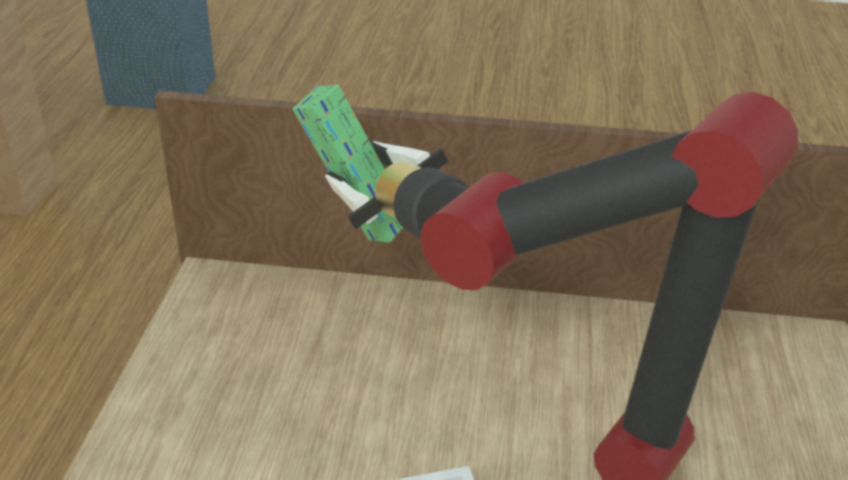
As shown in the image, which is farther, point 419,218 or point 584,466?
point 584,466

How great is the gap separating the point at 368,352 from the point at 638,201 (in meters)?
0.67

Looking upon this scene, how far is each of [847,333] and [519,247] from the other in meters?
0.82

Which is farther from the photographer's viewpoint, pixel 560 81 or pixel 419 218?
pixel 560 81

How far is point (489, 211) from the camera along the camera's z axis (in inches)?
34.16

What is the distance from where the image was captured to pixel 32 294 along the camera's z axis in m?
2.97

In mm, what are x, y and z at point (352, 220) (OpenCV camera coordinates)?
(-74, -20, 1025)

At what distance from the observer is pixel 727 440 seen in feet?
4.26

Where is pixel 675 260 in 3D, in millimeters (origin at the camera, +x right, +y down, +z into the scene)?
(228, 19, 897)

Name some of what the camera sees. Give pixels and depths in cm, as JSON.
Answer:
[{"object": "box", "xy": [345, 150], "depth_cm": 110.2}]

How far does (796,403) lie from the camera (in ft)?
4.45

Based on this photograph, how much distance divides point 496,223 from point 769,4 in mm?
4512

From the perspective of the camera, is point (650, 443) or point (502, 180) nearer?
point (502, 180)

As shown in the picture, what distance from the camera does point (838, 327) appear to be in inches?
58.60

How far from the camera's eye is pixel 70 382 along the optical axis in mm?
2671

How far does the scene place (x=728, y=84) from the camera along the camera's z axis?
418.4cm

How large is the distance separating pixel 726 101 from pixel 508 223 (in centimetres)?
21.3

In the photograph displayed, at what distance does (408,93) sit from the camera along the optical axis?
4.07 m
